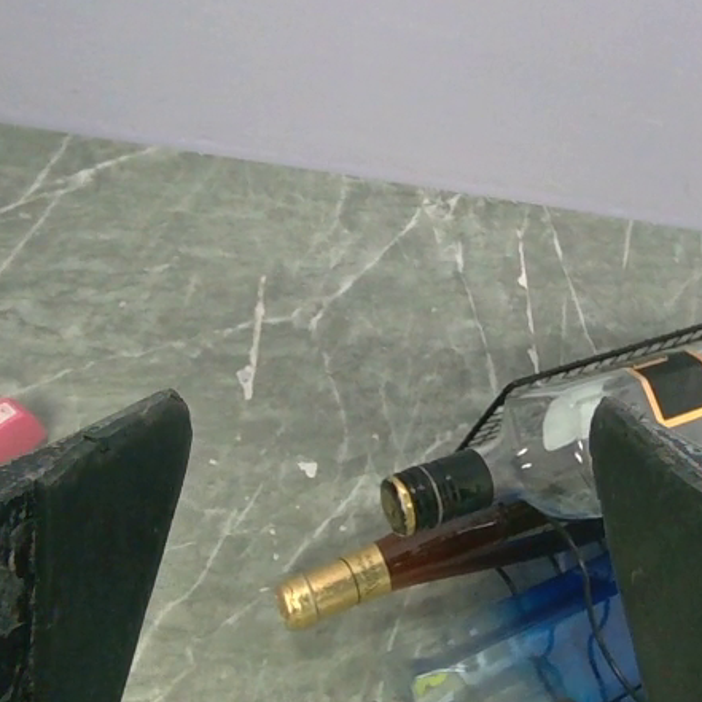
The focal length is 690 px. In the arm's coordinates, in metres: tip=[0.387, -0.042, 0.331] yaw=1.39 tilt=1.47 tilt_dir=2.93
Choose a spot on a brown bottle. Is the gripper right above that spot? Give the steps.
Brown bottle: at (443, 553)
Where the gripper would land: (268, 639)
Error right in the image: about 0.093 m
Error up in the image: about 0.043 m
Image right, in the arm's axes = (cos(yaw), sin(yaw)) = (cos(1.39), sin(1.39)) = (0.180, 0.984)
Image up, in the arm's axes = (-sin(yaw), cos(yaw)) = (-0.984, 0.180)
Move = error right * image right + error up * image up = 0.093 * (0.180, 0.984) + 0.043 * (-0.984, 0.180) = (-0.026, 0.099) m
New position = tip + move = (0.387, -0.042) + (-0.026, 0.099) = (0.361, 0.057) m
Distance to move = sqrt((-0.026)^2 + 0.099^2) = 0.102 m
Lined up (within 0.02 m)? 0.102 >= 0.02, so no
